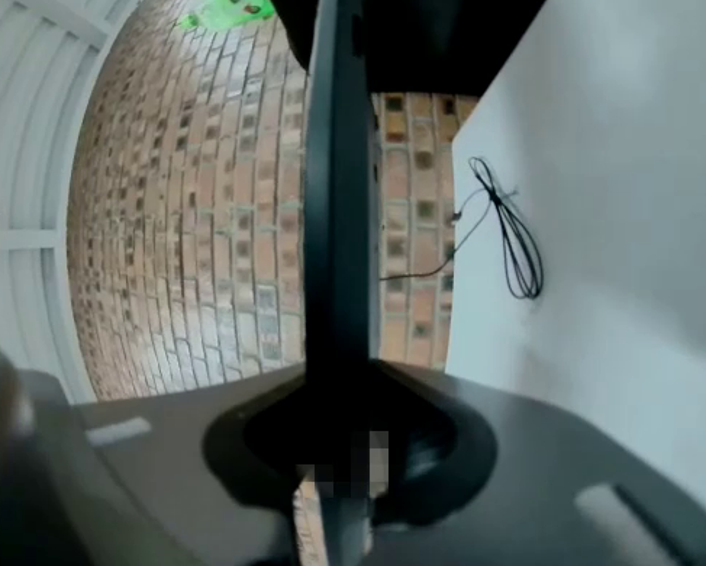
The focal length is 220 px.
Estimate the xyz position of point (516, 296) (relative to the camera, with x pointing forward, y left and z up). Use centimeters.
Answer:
(22.6, -19.4, -2.1)

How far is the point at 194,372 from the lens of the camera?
0.573m

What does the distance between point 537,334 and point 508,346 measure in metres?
0.062

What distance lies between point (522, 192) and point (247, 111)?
62.2cm

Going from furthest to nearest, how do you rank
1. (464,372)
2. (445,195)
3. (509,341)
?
(445,195)
(464,372)
(509,341)

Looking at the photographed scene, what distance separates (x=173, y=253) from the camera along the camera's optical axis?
0.514m

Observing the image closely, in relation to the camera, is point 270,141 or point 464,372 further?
point 270,141

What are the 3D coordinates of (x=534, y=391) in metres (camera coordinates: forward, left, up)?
(0.182, -0.188, -0.119)

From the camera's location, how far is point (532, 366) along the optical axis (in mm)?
190

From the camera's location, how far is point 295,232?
468 millimetres

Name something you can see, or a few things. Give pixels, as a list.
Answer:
- computer monitor (337, 183)
- white table (640, 183)

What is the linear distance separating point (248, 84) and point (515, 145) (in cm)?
64.2

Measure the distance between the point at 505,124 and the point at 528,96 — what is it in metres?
0.057

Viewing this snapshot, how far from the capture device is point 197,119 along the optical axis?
0.443 m

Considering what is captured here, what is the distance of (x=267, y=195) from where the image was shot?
46.0 cm

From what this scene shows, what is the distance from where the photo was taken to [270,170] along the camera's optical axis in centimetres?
45.0

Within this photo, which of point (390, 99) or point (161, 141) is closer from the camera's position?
point (390, 99)

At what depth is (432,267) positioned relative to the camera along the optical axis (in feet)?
1.466
